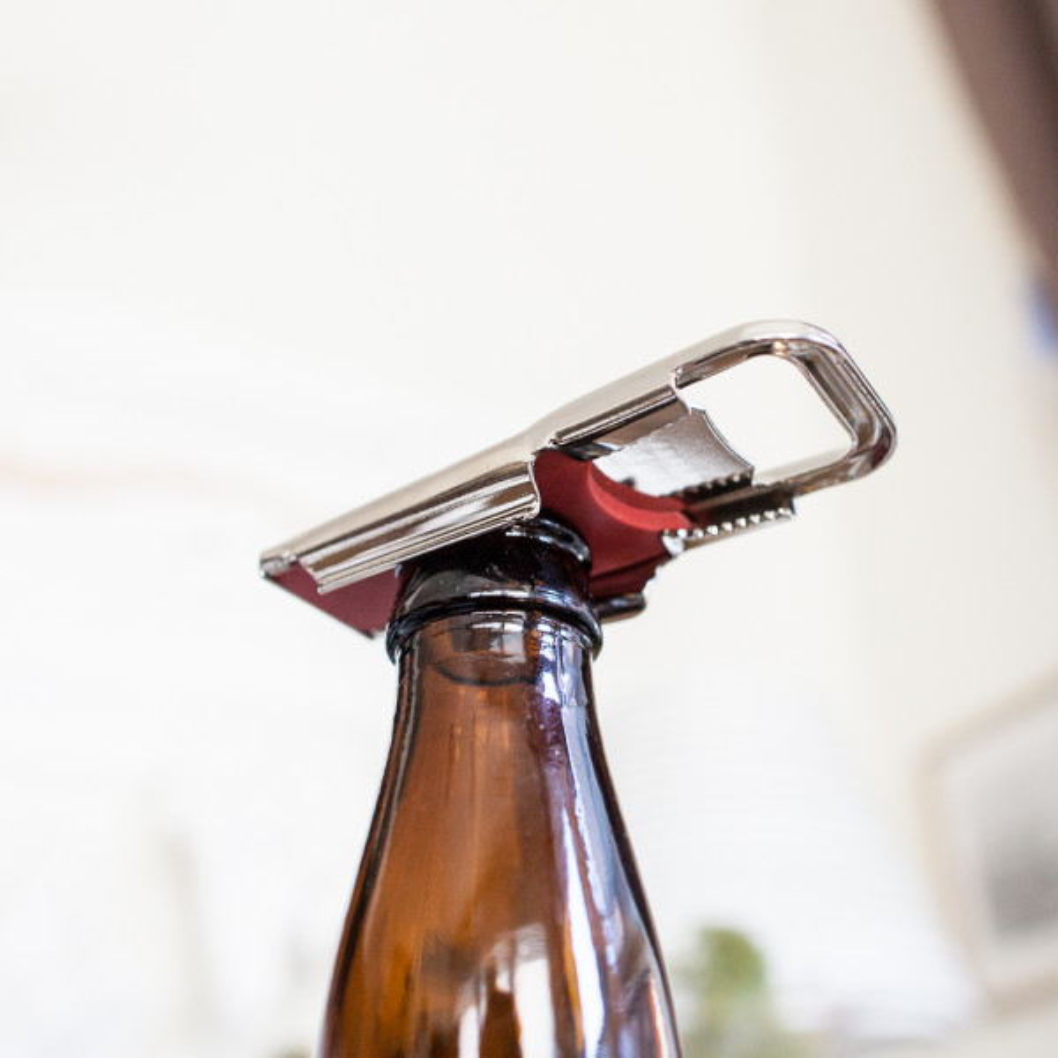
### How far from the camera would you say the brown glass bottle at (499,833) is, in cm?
about 22.1cm

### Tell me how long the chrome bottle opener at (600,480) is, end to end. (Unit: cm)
about 8.9cm

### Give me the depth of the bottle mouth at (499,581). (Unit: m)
about 0.231m

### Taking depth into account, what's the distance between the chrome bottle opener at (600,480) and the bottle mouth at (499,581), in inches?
about 0.8in

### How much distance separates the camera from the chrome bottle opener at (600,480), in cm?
about 23.6cm

